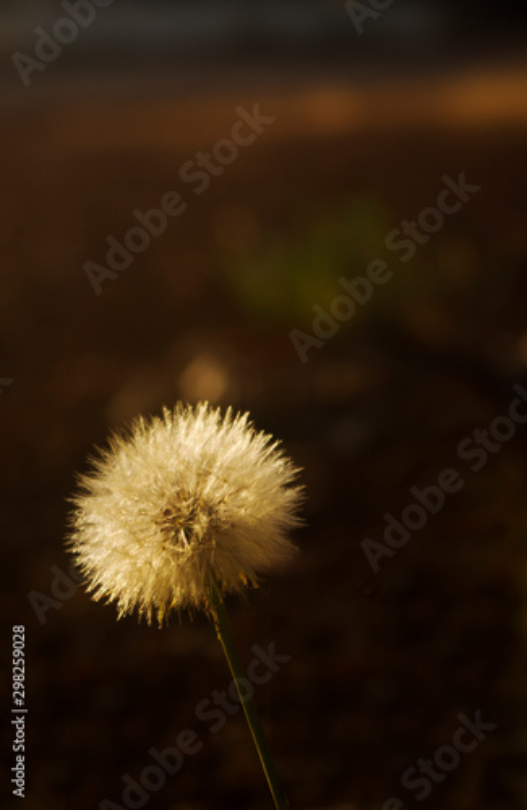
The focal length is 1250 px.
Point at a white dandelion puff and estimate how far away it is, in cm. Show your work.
Location: (184, 511)
Edge pixels: (80, 566), (286, 457)
Apparent span = sqrt((286 - 80)^2 + (566 - 457)^2) = 233 px
Actual span ≈ 4.1 cm
Distance from the camera = focal length * actual span / apparent span = 1250 * 4.1 / 233 = 22.0 cm
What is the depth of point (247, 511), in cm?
22.0
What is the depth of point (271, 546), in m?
0.22
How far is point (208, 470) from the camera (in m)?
0.22
